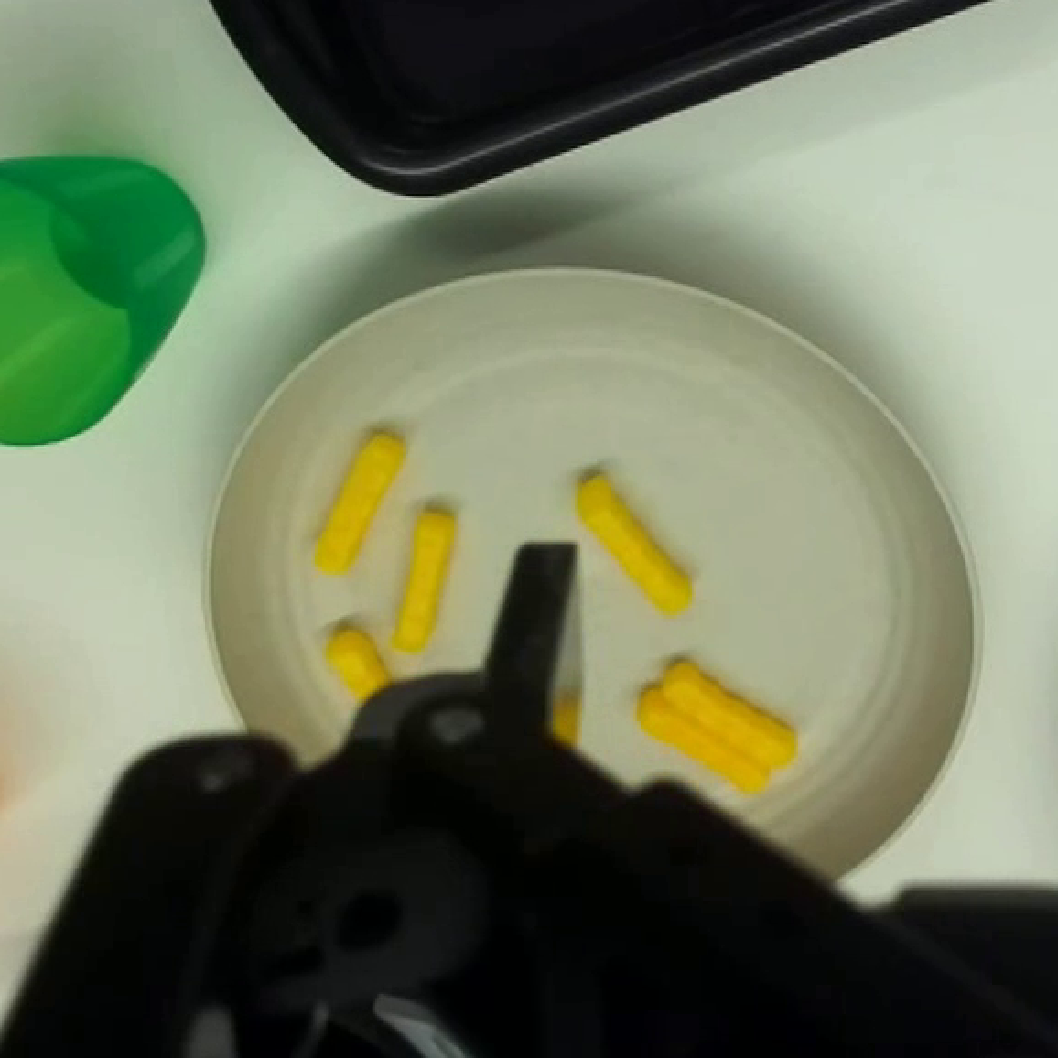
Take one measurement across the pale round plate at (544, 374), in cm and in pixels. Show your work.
Physical span ~ 23.9 cm
Edge pixels: (233, 468), (974, 626)
Span in pixels = sqrt((974 - 233)**2 + (626 - 468)**2) = 758 px
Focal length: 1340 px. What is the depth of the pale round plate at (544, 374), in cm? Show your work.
Depth = focal length * physical span / span in pixels = 1340 * 23.9 / 758 = 42.3 cm
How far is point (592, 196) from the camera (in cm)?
40.9
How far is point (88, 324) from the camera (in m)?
0.424
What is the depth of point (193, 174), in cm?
41.7
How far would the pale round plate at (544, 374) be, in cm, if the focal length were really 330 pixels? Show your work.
Depth = focal length * physical span / span in pixels = 330 * 23.9 / 758 = 10.4 cm
